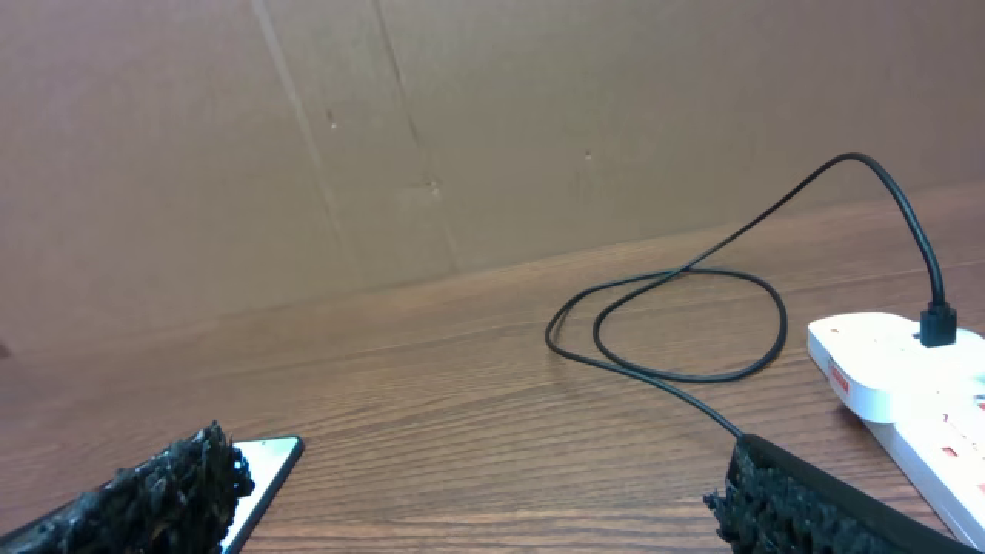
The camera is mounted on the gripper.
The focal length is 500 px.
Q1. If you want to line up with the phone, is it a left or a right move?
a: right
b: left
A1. b

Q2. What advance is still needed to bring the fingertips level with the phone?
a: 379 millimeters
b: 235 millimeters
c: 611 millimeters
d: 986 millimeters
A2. b

